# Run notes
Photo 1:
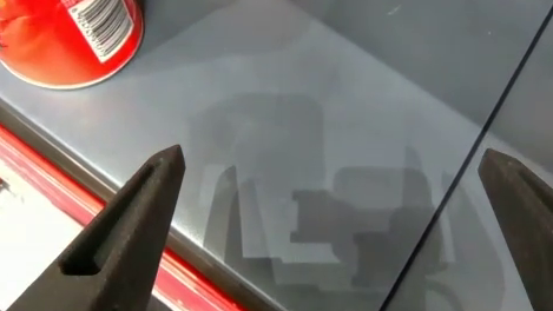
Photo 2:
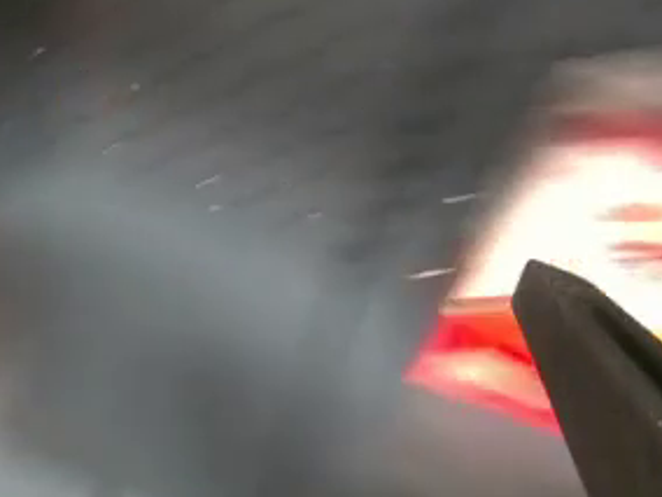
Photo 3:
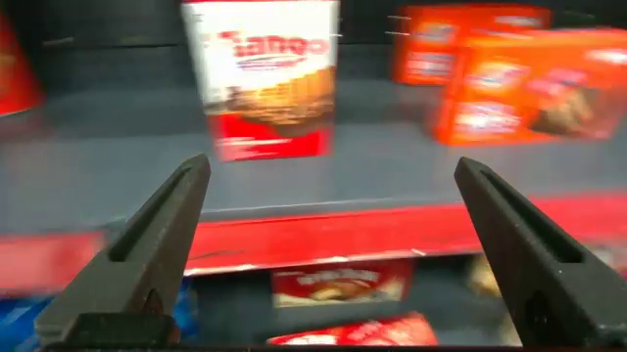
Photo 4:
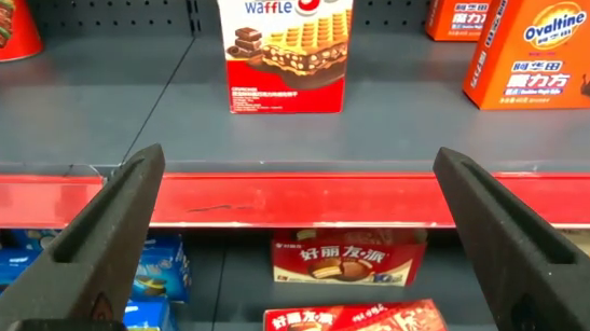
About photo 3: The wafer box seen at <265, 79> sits 26.0 cm from the camera.
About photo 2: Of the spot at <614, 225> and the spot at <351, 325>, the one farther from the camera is the spot at <351, 325>.
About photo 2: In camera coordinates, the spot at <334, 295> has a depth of 37.5 cm.
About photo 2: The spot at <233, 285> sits 36.0 cm from the camera.
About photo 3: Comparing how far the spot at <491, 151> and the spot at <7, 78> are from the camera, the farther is the spot at <7, 78>.
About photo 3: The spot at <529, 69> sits 28.2 cm from the camera.
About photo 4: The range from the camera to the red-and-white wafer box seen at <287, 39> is 26.8 cm.
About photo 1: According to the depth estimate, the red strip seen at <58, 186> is 18.2 cm from the camera.
